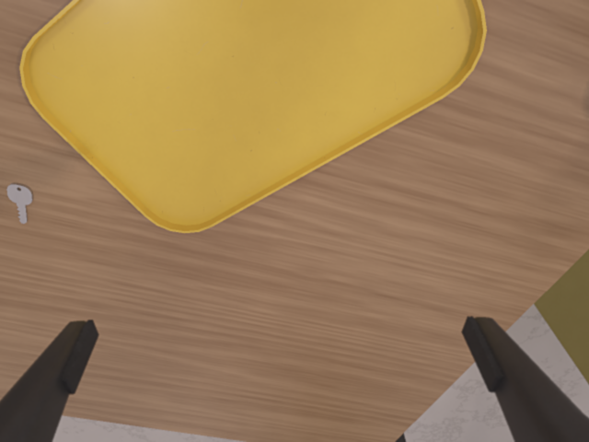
Prompt: Let me know the depth of the key at pixel (x=20, y=198).
(A) 94.5 centimeters
(B) 36.8 centimeters
(C) 59.0 centimeters
Response: B

Prompt: Let me know the depth of the tray at pixel (x=237, y=89).
(A) 32.3 centimeters
(B) 57.9 centimeters
Response: A

Prompt: Let me know the depth of the point at (x=97, y=178).
(A) 36.5 centimeters
(B) 111.4 centimeters
(C) 63.8 centimeters
Response: A

Prompt: Let me know the depth of the point at (x=41, y=257).
(A) 41.6 centimeters
(B) 58.3 centimeters
Response: A

Prompt: Let me know the depth of the point at (x=206, y=331).
(A) 82.1 centimeters
(B) 50.1 centimeters
(C) 134.4 centimeters
(D) 30.6 centimeters
Response: B

Prompt: Let me know the depth of the point at (x=132, y=259).
(A) 42.5 centimeters
(B) 150.3 centimeters
(C) 79.9 centimeters
(D) 282.7 centimeters
Response: A

Prompt: What's the distance from my viewpoint to the point at (x=370, y=292)?
(A) 47.4 centimeters
(B) 77.3 centimeters
(C) 126.0 centimeters
(D) 29.1 centimeters
Response: A

